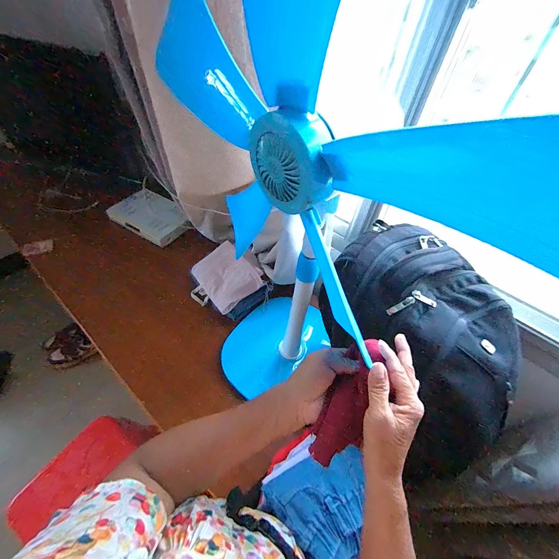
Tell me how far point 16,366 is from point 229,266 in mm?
587

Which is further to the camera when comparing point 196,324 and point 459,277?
point 196,324

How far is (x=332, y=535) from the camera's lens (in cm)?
42.5

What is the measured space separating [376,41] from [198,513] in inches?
30.29

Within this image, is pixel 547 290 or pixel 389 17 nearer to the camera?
pixel 389 17

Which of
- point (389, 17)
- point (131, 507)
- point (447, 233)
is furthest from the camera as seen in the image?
point (447, 233)

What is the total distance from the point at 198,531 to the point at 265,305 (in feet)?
1.804

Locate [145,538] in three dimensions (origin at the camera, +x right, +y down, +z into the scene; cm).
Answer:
(-11.5, 22.2, 24.1)

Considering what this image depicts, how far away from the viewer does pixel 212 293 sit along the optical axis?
790 mm

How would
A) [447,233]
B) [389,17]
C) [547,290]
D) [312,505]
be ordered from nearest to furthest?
[312,505], [389,17], [547,290], [447,233]

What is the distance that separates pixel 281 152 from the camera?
24.4 cm

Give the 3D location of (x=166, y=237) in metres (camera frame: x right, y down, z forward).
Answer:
(-0.399, -0.149, 0.990)

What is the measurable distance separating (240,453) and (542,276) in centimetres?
85.3

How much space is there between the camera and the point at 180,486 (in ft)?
1.030

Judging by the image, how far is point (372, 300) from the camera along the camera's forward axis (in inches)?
17.83

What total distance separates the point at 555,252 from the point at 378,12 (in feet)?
1.831

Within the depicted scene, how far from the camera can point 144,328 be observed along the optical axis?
973mm

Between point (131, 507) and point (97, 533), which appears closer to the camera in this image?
point (97, 533)

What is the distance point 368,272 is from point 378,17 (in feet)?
1.500

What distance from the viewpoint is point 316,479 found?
18.55 inches

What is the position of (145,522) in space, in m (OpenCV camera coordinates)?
(-0.119, 0.216, 0.250)

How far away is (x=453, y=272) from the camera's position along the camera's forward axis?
0.490 m

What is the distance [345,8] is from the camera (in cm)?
48.3
